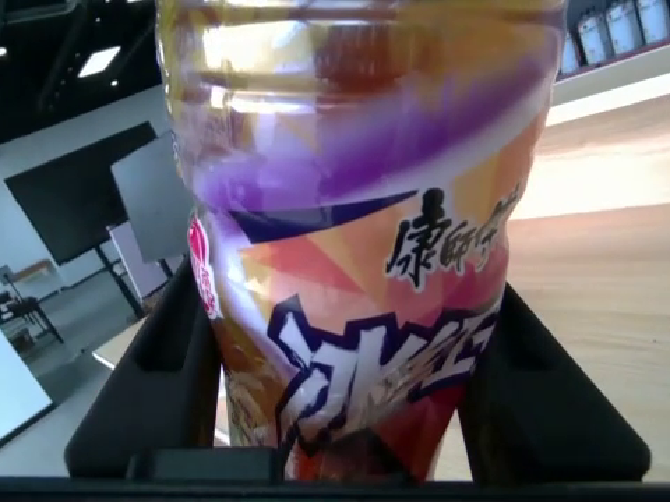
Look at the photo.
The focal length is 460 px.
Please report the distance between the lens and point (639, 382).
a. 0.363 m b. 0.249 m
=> a
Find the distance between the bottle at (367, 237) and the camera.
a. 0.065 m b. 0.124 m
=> a
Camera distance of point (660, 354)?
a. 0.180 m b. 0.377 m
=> b
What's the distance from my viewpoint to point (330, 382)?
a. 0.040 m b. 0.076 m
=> b
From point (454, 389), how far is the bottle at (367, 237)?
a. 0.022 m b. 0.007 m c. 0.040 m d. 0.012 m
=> c
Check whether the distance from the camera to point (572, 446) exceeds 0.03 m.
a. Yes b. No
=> a
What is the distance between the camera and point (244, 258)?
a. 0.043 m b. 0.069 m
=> b
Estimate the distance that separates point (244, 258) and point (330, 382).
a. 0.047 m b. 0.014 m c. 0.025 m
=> c
